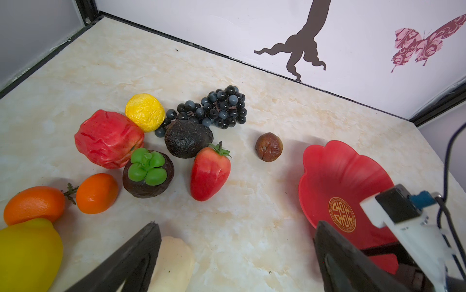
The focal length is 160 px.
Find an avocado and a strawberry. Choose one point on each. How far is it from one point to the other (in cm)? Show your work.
Avocado: at (188, 139), depth ≈ 24.1 cm
Strawberry: at (211, 174), depth ≈ 23.5 cm
Gap across the image ≈ 5.9 cm
Depth gap = 24.1 − 23.5 = 0.6 cm
Distance = √(gap across the image² + depth gap²) = √(5.9² + 0.6²) = 5.9 cm
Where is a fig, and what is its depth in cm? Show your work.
Location: (269, 146)
Opposite edges: (257, 140), (280, 155)
Size in pixels = √((280 − 257)² + (155 − 140)²) = 27 px
Actual size ≈ 4.9 cm
Depth = focal length × actual size / size in pixels = 160 × 4.9 / 27 = 29.0 cm
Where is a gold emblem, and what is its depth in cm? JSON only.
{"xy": [341, 214], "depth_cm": 31.0}
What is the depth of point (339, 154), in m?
0.34
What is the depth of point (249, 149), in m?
0.33
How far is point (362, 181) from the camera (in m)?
0.34
